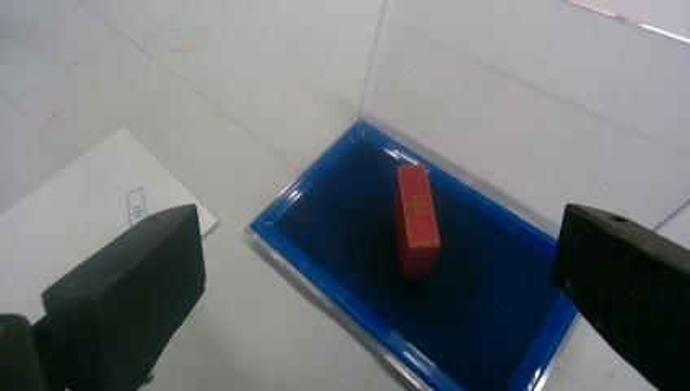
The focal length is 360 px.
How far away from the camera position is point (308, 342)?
0.158m

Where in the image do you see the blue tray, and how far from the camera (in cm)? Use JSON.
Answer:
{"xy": [326, 269], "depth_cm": 15.7}

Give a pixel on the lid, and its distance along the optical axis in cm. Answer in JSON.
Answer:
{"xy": [521, 90], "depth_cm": 21.6}

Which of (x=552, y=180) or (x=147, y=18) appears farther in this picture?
(x=147, y=18)

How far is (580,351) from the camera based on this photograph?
0.481 feet

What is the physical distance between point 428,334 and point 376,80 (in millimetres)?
159

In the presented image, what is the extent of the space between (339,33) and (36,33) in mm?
251

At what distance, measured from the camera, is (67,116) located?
0.240m

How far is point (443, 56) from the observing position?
236mm

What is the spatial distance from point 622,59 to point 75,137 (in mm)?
355

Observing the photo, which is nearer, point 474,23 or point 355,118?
point 355,118

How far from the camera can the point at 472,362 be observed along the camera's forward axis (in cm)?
13.5

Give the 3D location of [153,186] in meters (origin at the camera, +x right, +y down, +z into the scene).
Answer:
(-0.111, -0.005, 0.206)

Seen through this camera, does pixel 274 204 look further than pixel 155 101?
No

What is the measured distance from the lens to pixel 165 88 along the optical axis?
245 millimetres

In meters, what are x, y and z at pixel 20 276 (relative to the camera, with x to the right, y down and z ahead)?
(-0.172, 0.043, 0.186)

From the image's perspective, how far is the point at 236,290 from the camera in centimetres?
17.2

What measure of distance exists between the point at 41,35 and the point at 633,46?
438mm

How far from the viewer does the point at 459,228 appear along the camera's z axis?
0.161 meters
